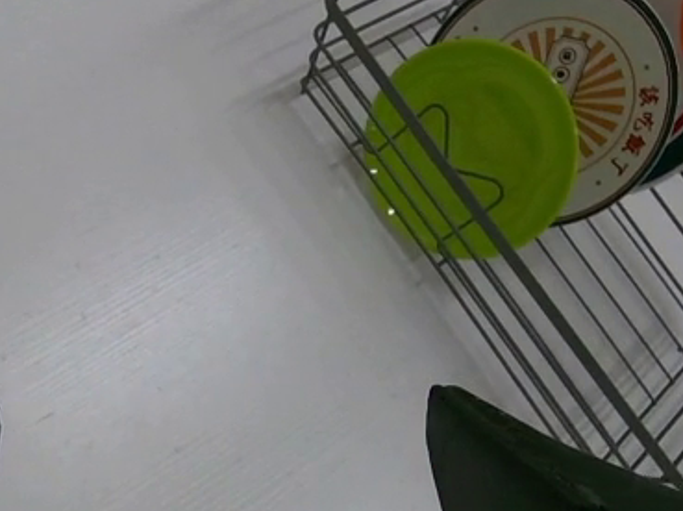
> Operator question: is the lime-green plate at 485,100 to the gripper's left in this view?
no
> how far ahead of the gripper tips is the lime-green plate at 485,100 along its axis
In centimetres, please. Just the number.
33.0
